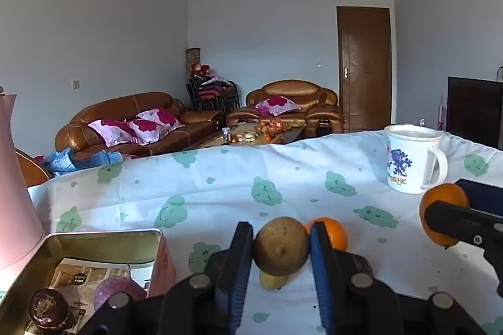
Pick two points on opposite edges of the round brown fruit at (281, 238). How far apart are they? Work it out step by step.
Actual size ≈ 2.6 cm
Endpoints: (281, 217), (281, 276)
Apparent size = 276 − 217 = 59 px
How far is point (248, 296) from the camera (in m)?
0.22
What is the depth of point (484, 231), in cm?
10.2
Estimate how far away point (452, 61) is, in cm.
209.5
